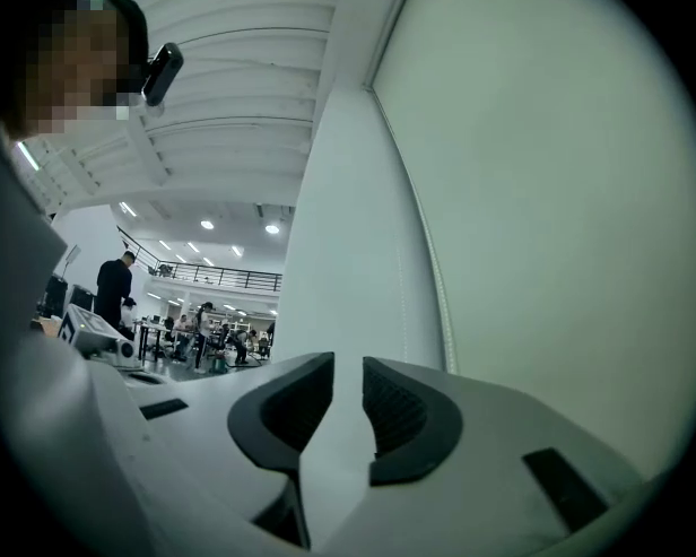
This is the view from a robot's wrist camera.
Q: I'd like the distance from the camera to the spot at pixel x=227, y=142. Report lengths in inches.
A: about 42.2 inches
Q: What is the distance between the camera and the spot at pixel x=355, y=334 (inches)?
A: about 8.5 inches
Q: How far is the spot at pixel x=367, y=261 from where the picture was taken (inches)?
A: about 10.1 inches
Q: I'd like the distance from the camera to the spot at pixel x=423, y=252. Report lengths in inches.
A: about 11.2 inches
